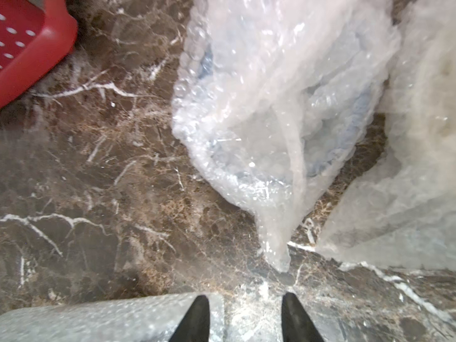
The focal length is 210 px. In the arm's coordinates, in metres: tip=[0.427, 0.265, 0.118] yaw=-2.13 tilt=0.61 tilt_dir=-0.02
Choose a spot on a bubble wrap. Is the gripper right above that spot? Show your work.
Bubble wrap: pixel (282, 74)
Spot straight below the gripper: (283, 253)
Offset right in the picture ~ 0.014 m
Offset up in the picture ~ 0.106 m
Picture right, in the arm's axes = (cos(yaw), sin(yaw)) = (cos(-2.13), sin(-2.13)) = (-0.531, -0.848)
Picture up, in the arm's axes = (-sin(yaw), cos(yaw)) = (0.848, -0.531)
Move = offset right * picture right + offset up * picture up = 0.014 * (-0.531, -0.848) + 0.106 * (0.848, -0.531) = (0.082, -0.068) m
New position = tip + move = (0.427, 0.265) + (0.082, -0.068) = (0.509, 0.197) m
Distance to move = sqrt(0.082**2 + (-0.068)**2) = 0.107 m
Lined up (within 0.02 m)? 0.107 >= 0.02, so no
